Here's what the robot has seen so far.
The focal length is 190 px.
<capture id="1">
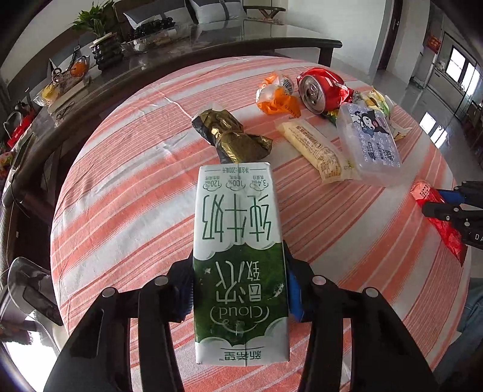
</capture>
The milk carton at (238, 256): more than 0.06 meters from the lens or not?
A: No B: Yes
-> B
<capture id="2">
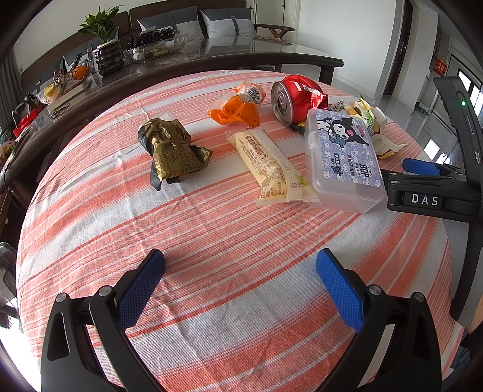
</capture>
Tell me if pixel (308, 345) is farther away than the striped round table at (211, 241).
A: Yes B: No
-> B
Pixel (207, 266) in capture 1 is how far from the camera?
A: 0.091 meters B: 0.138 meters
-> A
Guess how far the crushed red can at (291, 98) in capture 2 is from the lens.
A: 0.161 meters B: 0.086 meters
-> A
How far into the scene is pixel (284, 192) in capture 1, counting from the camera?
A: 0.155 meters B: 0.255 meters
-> A
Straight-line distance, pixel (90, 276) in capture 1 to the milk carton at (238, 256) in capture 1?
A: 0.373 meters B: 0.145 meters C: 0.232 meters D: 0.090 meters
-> B
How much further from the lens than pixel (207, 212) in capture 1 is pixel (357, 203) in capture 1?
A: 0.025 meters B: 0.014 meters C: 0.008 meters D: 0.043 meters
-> D
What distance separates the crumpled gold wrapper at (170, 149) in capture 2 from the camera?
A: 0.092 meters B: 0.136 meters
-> B
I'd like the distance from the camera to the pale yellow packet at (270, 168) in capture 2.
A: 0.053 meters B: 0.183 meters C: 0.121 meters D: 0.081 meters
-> C
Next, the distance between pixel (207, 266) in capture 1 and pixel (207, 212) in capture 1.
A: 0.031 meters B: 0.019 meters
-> A
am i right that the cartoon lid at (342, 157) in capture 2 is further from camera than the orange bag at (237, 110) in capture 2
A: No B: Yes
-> A
